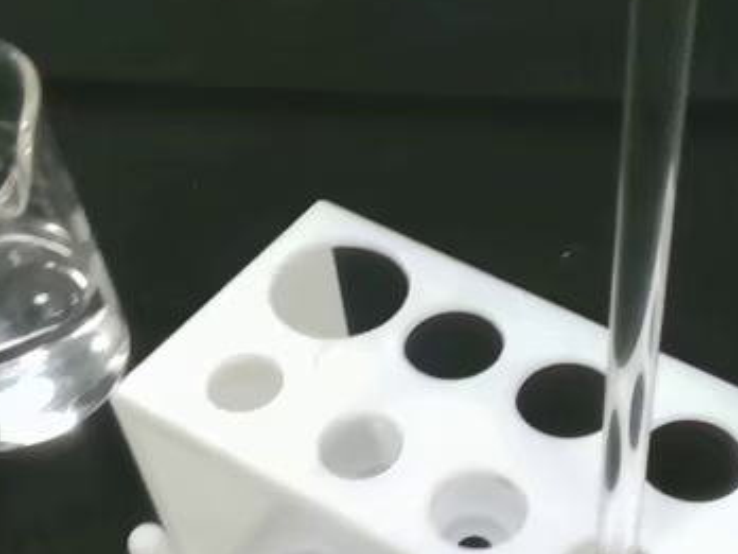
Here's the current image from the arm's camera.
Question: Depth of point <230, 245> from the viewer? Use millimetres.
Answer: ~431 millimetres

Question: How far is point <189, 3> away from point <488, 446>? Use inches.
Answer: ~12.8 inches

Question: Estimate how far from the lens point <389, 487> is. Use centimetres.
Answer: ~25.0 centimetres

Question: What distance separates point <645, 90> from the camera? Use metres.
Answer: ~0.162 metres

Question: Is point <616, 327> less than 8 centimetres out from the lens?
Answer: nope

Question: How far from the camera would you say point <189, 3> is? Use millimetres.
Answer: ~531 millimetres

